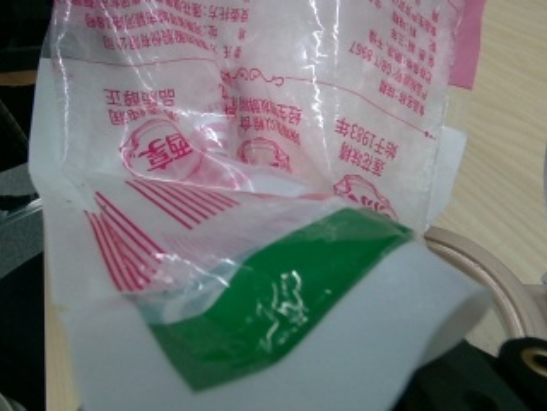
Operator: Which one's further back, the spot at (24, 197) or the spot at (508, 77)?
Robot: spot at (24, 197)
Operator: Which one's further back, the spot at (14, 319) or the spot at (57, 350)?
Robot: spot at (14, 319)
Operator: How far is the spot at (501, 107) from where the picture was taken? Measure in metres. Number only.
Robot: 0.280
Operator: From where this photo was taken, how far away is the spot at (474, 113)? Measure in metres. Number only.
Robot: 0.282
